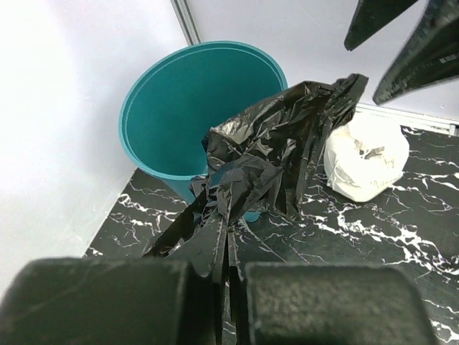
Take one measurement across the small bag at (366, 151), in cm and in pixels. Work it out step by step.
Real size ≈ 16.0 cm
Edge pixels: (352, 199), (377, 116)
Size in pixels = sqrt((377 - 352)^2 + (199 - 116)^2) = 87 px
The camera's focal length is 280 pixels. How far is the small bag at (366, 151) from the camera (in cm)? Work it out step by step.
Distance = focal length * real size / size in pixels = 280 * 16.0 / 87 = 51.5 cm
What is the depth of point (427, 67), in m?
0.222
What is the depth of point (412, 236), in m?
0.506
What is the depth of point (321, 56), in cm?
63.7
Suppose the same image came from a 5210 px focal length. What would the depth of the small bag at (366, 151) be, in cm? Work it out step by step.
Distance = focal length * real size / size in pixels = 5210 * 16.0 / 87 = 958.2 cm
